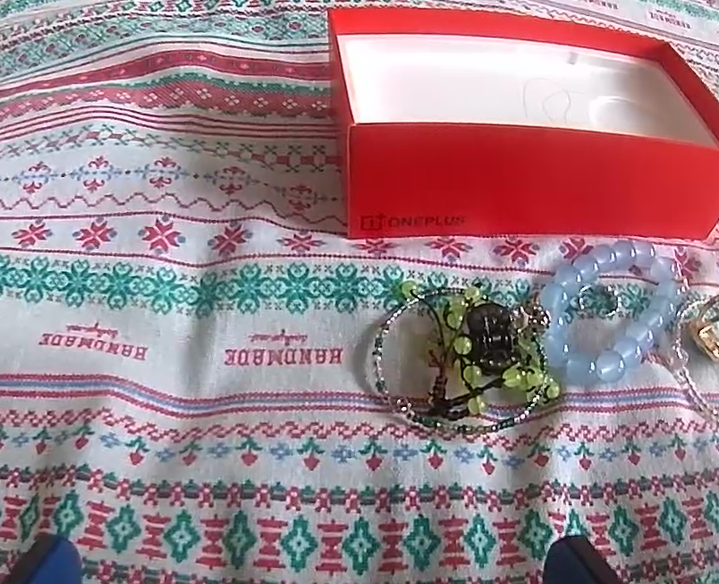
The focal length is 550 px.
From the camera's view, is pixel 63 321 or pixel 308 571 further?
pixel 63 321

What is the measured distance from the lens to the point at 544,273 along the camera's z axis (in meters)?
0.215

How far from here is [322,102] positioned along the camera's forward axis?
273 millimetres

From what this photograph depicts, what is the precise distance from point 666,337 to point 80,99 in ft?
0.962

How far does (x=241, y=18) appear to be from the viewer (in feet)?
0.981

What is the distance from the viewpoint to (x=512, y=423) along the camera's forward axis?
16.7 centimetres

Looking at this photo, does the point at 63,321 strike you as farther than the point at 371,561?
Yes

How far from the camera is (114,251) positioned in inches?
7.87

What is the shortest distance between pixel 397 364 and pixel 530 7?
0.971 ft

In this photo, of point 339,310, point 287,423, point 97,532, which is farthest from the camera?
point 339,310

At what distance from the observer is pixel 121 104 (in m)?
0.250

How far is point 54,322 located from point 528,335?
0.175 metres

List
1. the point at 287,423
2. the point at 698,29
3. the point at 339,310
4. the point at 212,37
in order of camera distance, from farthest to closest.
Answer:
the point at 698,29 > the point at 212,37 > the point at 339,310 > the point at 287,423

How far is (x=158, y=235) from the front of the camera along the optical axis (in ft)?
0.678

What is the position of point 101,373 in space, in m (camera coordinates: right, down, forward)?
(-0.089, 0.026, 0.174)

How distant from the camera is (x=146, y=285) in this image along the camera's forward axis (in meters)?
0.195

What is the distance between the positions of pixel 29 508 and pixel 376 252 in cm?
15.3

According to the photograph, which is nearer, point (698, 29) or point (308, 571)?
point (308, 571)

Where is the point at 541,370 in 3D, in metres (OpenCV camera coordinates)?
(0.059, 0.024, 0.171)

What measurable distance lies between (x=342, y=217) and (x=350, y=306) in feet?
0.155

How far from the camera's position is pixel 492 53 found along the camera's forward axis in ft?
0.790

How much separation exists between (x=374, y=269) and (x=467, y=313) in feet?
0.126

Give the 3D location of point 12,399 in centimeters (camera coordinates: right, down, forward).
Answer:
(-12.2, 3.4, 16.4)
